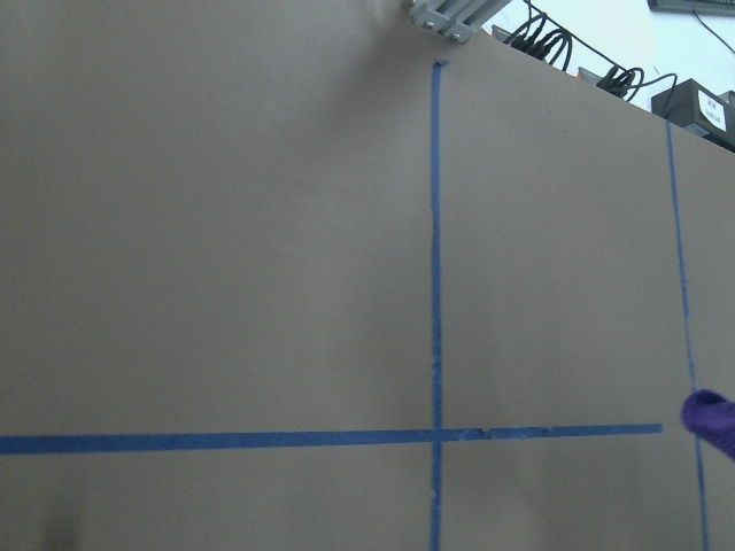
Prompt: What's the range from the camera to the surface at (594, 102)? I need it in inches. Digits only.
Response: 25.3

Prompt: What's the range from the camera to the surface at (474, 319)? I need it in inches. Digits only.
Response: 18.8

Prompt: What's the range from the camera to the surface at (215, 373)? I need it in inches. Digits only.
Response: 13.7

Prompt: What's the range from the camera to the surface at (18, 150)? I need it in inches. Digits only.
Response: 12.3

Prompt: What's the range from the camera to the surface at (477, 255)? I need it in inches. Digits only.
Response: 19.4

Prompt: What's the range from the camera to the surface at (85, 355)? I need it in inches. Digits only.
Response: 12.2

